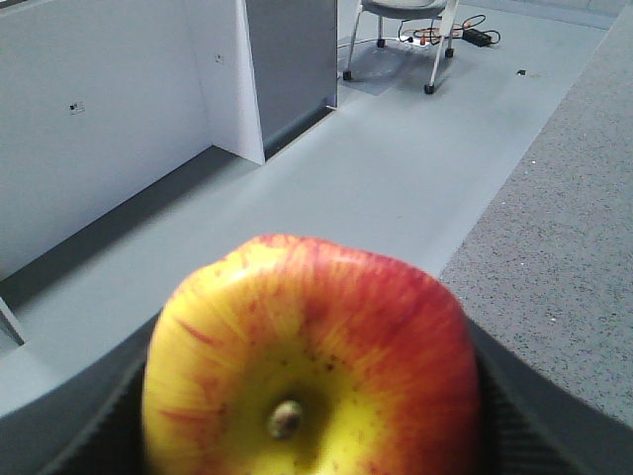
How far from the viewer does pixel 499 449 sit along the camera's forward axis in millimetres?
79

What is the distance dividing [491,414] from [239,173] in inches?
84.97

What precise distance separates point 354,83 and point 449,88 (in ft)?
1.756

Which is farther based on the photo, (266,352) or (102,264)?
(102,264)

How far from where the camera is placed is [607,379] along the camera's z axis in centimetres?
47.1

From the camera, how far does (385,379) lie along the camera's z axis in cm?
8.3

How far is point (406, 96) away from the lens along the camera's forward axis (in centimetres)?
269.9

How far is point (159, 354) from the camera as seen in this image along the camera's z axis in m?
0.084

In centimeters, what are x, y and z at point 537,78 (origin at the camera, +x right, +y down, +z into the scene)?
(127.2, -81.9, 280.1)

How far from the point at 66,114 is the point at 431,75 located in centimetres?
185.5

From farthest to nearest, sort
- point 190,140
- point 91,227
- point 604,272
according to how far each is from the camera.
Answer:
point 190,140, point 91,227, point 604,272

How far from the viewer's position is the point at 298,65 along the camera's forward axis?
2211 millimetres

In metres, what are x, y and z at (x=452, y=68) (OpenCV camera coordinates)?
(0.827, -0.920, 2.938)

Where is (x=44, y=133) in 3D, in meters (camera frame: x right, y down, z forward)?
(-0.914, -0.301, 1.666)

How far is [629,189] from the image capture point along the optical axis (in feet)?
2.276

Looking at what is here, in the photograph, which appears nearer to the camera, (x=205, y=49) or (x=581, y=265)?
(x=581, y=265)

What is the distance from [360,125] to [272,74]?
1.933 ft

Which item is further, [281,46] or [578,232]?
[281,46]

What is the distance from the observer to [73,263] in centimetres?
179.9

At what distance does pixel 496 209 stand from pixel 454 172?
60.64 inches

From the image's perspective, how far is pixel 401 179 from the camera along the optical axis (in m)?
2.119

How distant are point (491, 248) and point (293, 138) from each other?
1.865m

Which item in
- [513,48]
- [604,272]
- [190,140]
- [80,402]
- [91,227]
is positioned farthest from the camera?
[513,48]
